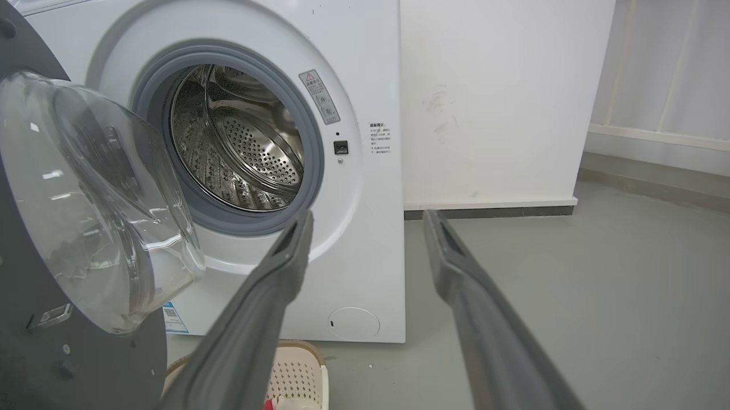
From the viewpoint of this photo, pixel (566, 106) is 90.2 cm away.
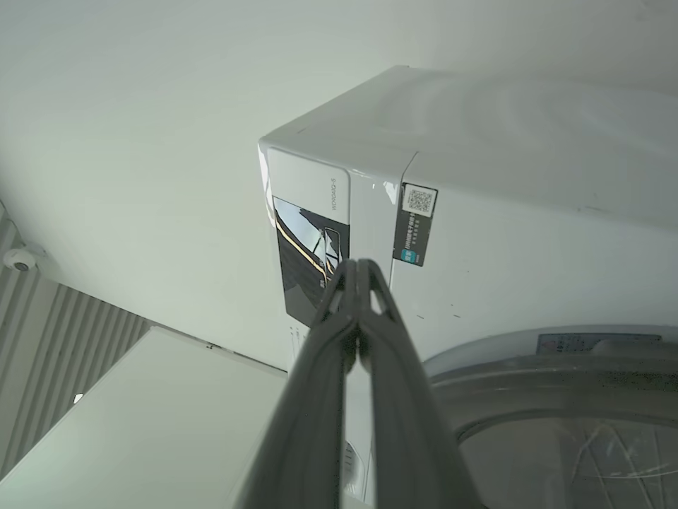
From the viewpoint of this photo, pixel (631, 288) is 21.1 cm away.
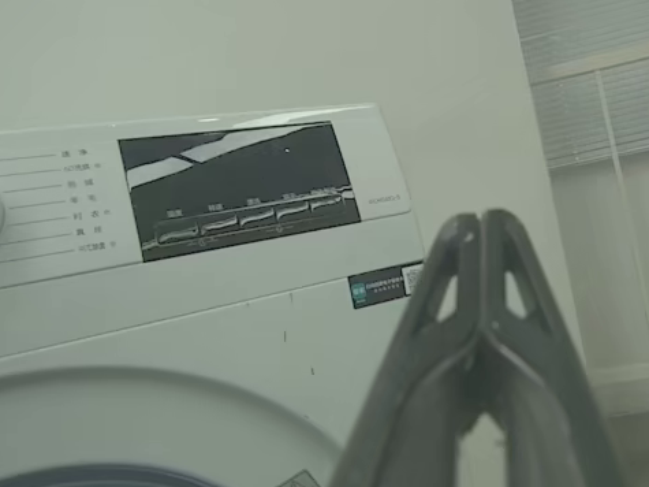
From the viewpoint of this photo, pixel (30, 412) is 44.8 cm away.
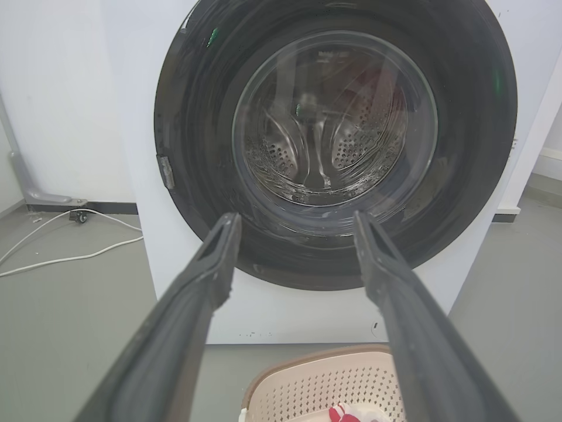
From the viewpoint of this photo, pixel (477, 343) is 67.5 cm away.
